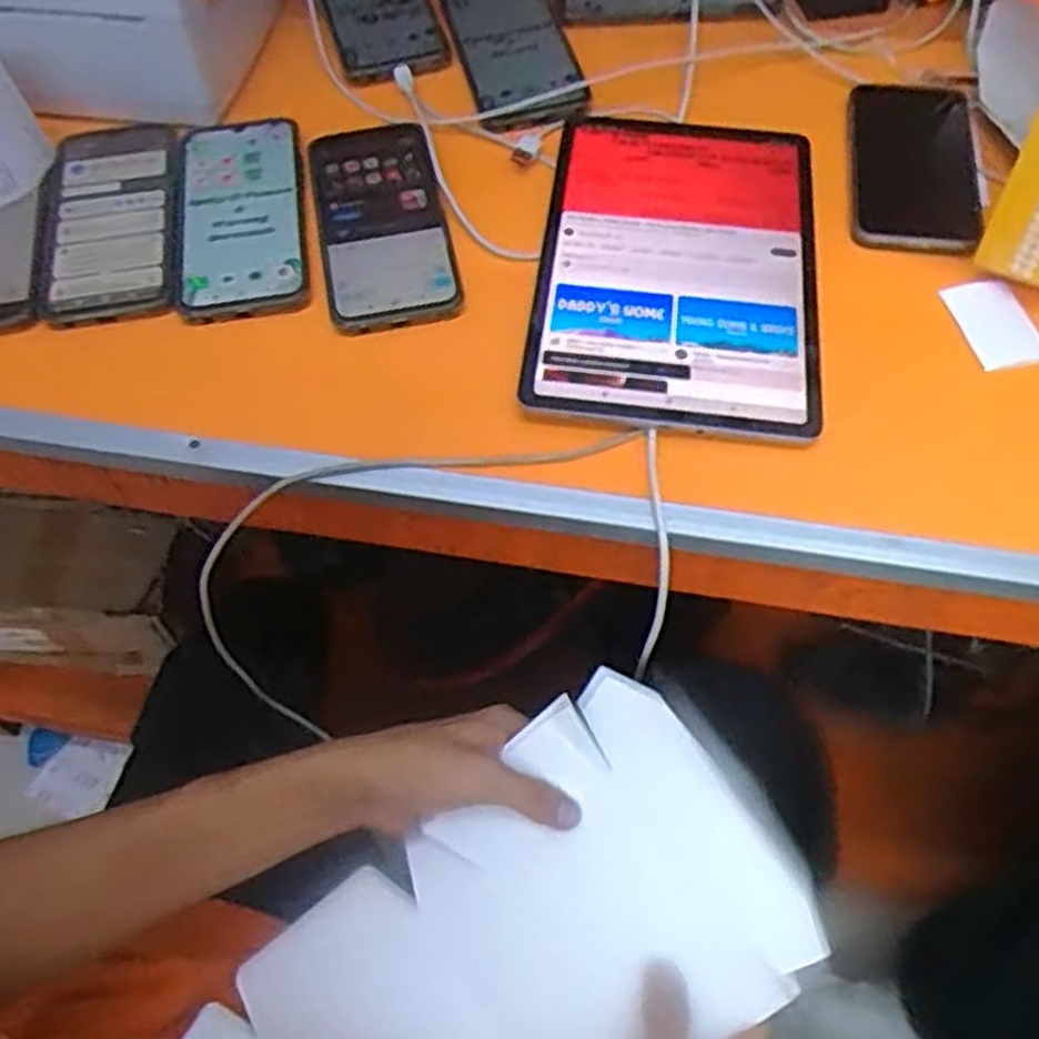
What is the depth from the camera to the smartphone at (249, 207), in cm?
57.2
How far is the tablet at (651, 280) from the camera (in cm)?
54.2
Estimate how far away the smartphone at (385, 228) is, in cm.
56.4
